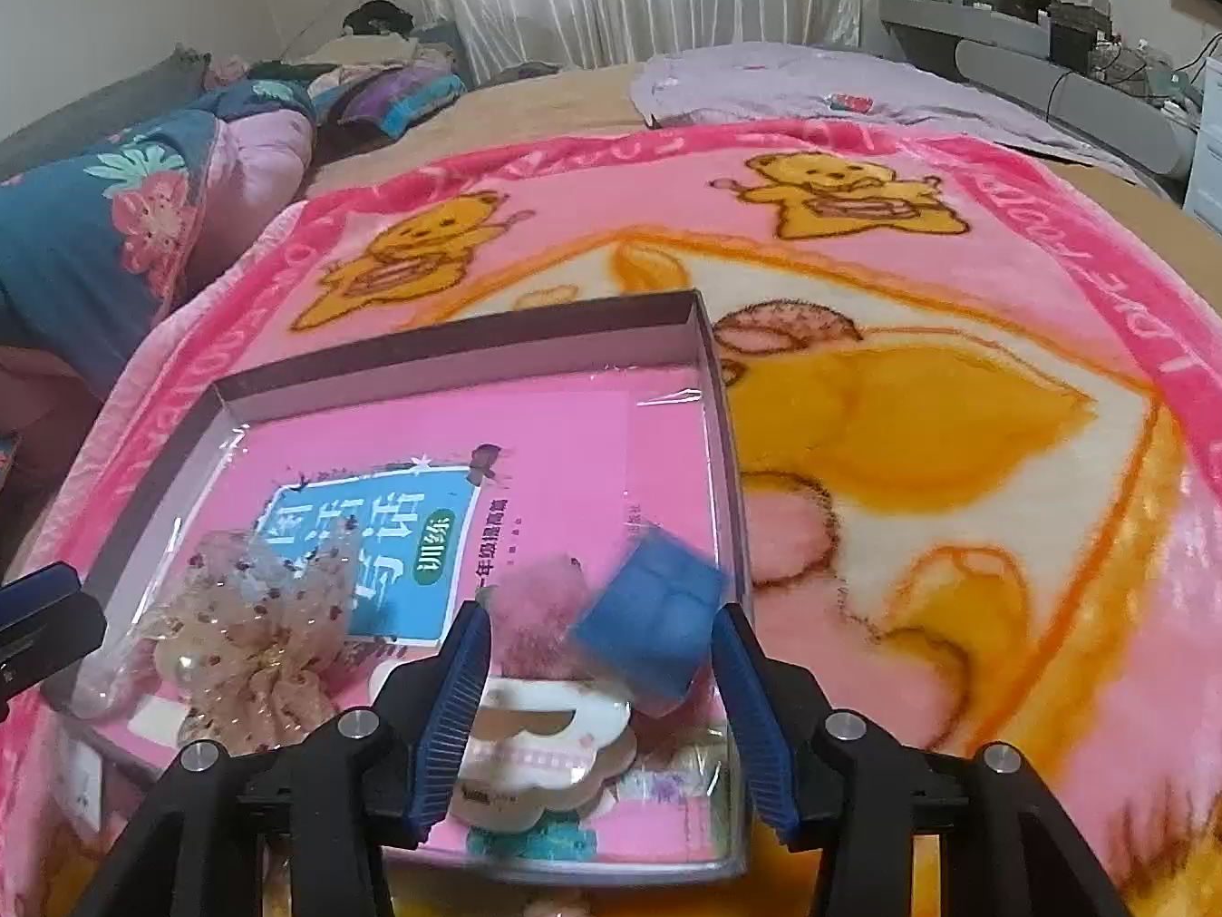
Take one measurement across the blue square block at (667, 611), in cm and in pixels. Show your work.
True span ≈ 3.5 cm
Opposite edges: (618, 677), (707, 561)
Apparent span = √((707 - 618)² + (677 - 561)²) = 146 px
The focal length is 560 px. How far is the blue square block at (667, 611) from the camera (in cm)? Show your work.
Depth = focal length × true span / apparent span = 560 × 3.5 / 146 = 13.4 cm
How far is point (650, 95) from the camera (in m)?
0.773
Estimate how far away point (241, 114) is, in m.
0.687
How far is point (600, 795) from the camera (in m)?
0.139
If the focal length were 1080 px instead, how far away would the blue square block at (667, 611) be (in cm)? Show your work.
Depth = focal length × true span / apparent span = 1080 × 3.5 / 146 = 25.9 cm
